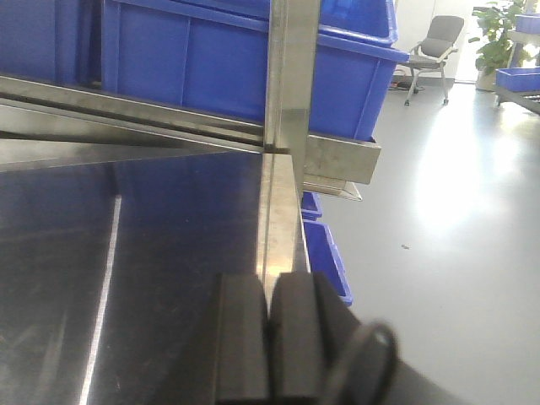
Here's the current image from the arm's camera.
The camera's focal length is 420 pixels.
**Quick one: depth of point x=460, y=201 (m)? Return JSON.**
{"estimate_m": 2.552}

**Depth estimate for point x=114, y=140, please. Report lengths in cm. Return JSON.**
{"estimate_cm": 61.7}

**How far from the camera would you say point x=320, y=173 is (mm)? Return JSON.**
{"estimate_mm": 681}

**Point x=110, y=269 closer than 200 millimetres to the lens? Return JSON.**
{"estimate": false}

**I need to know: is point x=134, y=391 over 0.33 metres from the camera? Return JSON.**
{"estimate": false}

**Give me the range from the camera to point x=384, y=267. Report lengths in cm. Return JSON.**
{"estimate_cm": 192.4}

